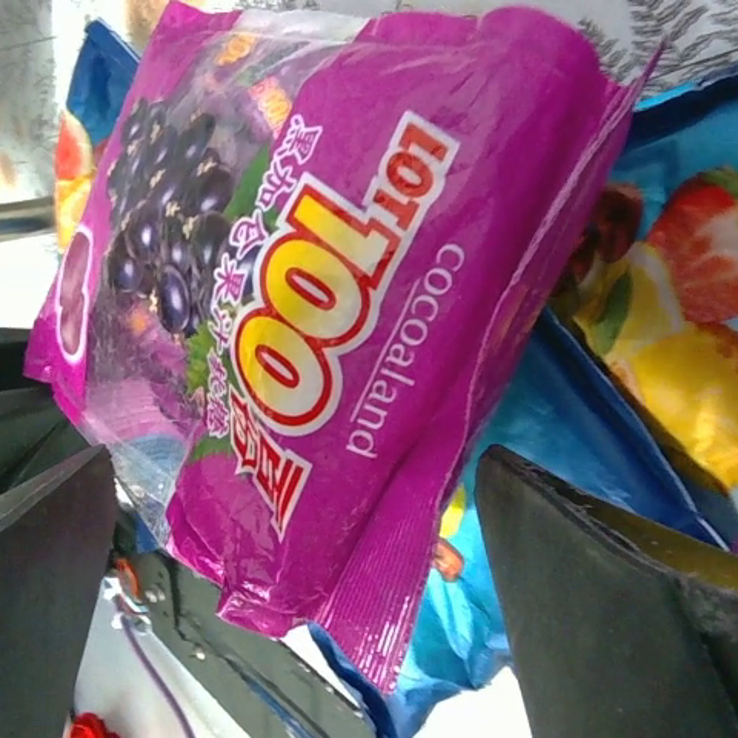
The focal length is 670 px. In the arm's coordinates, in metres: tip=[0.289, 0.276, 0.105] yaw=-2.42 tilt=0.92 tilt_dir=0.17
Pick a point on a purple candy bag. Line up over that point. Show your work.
Purple candy bag: pixel (343, 192)
Going straight down, the gripper lands at: (294, 458)
Offset right in the picture ≈ 0.011 m
Offset up in the picture ≈ 0.060 m
Picture right, in the arm's axes = (cos(yaw), sin(yaw)) = (cos(-2.42), sin(-2.42)) = (-0.751, -0.661)
Picture up, in the arm's axes = (-sin(yaw), cos(yaw)) = (0.661, -0.751)
Move = offset right × picture right + offset up × picture up = 0.011 × (-0.751, -0.661) + 0.060 × (0.661, -0.751) = (0.031, -0.052) m
Goal = tip + move = (0.289, 0.276) + (0.031, -0.052) = (0.320, 0.224) m
Length of the move = √(0.031² + (-0.052)²) = 0.061 m
Lined up already (within 0.02 m)? 0.061 ≥ 0.02, so no
